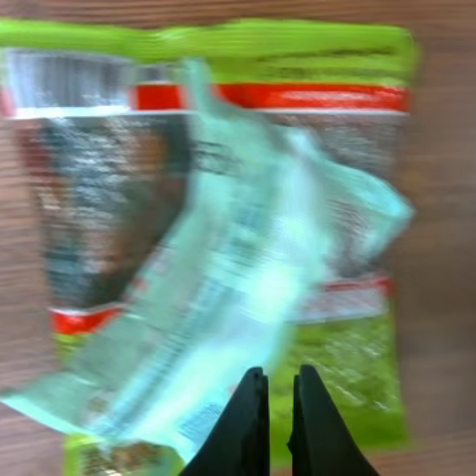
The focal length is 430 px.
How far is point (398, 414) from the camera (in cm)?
18.5
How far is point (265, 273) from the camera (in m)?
0.144
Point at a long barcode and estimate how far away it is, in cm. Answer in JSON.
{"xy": [61, 81], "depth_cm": 14.2}
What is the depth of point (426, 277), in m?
0.188
